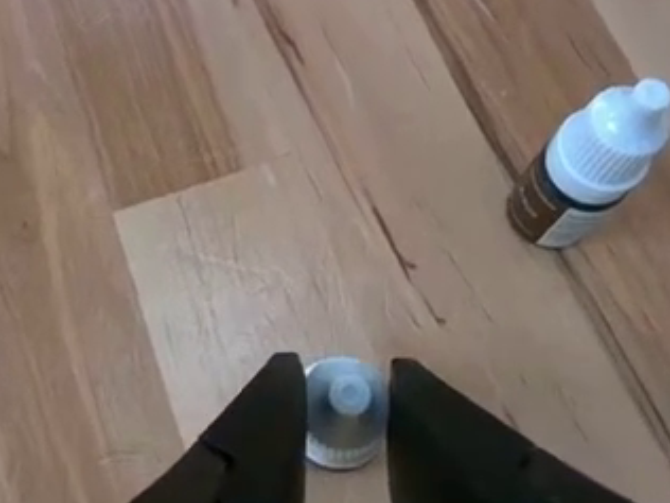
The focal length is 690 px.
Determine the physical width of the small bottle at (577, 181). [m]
0.017
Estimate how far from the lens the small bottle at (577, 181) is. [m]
0.128
